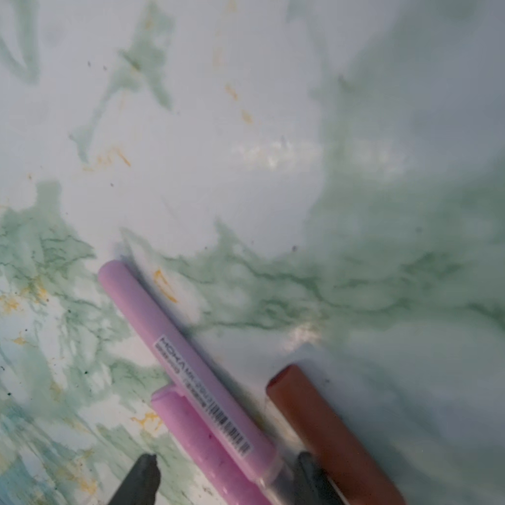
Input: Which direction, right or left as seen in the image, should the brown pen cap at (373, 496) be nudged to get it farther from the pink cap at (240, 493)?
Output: Right
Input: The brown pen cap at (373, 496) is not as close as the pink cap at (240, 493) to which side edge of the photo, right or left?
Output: Left
